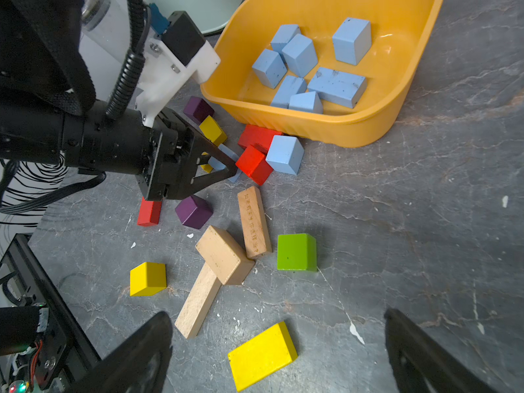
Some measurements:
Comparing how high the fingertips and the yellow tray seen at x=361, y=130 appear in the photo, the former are lower.
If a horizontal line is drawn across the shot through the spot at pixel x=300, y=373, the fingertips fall above it.
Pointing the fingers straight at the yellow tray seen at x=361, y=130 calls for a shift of 7.1 cm right and 5.0 cm up.
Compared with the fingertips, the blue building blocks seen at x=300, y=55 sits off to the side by 2.6 cm right.
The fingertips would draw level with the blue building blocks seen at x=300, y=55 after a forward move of 24.6 cm.
